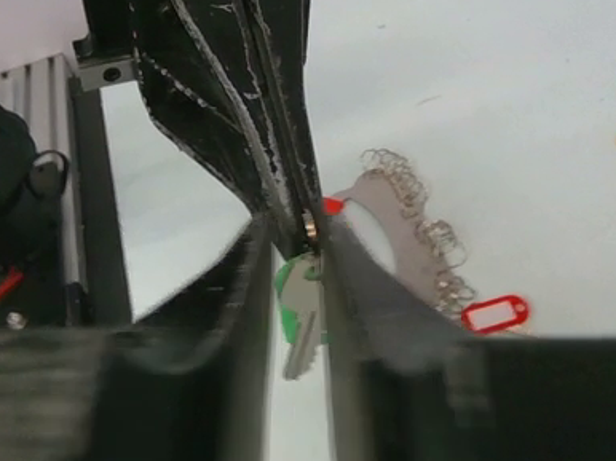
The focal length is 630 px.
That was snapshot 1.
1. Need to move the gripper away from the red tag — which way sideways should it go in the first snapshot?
left
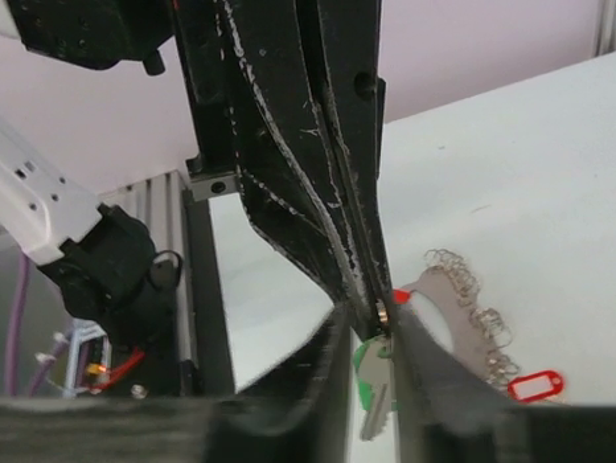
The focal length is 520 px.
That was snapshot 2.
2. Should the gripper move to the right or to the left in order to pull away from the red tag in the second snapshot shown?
left
